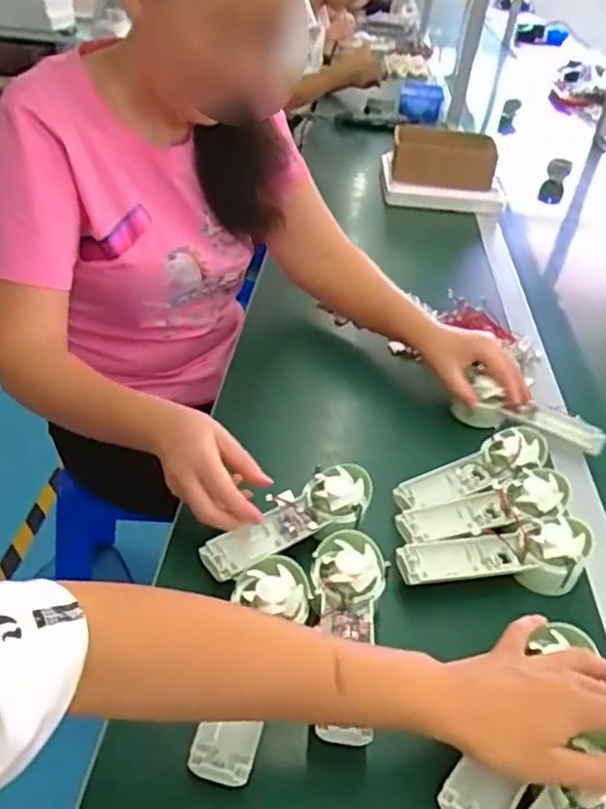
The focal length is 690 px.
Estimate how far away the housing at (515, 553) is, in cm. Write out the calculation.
Endpoints: (395, 554), (589, 554)
Actual size ≈ 17.6 cm
Apparent size = 589 - 395 = 194 px
Depth = focal length × actual size / apparent size = 690 × 17.6 / 194 = 62.6 cm
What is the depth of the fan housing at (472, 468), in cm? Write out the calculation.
Endpoints: (394, 501), (545, 438)
Actual size ≈ 17.1 cm
Apparent size = √((545 - 394)² + (501 - 438)²) = 164 px
Depth = focal length × actual size / apparent size = 690 × 17.1 / 164 = 71.9 cm
